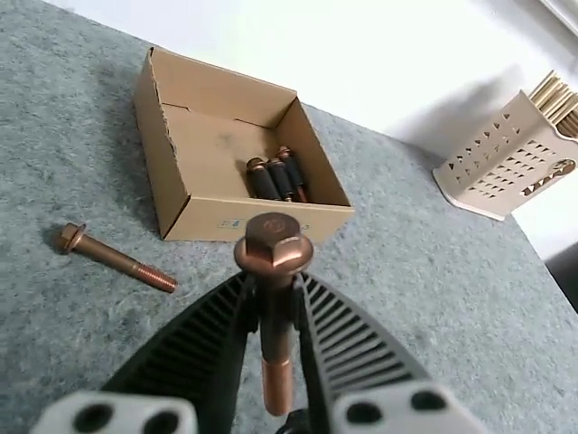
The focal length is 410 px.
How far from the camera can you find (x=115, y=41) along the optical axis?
390 mm

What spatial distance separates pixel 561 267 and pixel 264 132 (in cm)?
110.5

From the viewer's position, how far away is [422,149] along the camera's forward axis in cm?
65.8

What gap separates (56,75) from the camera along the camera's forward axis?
32.3 cm

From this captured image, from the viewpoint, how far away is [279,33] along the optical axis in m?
0.450

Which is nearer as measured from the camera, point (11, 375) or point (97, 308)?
point (11, 375)

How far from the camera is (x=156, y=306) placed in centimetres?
25.3

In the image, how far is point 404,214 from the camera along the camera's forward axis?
49.5 cm

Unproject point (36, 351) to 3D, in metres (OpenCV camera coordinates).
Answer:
(-0.127, 0.068, 0.205)

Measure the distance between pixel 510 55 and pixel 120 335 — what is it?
1.899 feet

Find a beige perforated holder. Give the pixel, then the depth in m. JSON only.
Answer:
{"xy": [510, 158], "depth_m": 0.535}

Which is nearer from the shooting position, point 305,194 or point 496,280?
point 305,194

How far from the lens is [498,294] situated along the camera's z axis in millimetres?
500

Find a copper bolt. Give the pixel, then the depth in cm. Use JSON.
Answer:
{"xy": [273, 256], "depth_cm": 10.1}

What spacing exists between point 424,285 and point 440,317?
3.7 cm

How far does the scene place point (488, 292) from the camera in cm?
48.9

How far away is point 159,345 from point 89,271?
17.5cm

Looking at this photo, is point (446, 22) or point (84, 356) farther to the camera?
point (446, 22)

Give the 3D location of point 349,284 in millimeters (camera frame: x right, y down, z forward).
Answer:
(54, 60, 363)
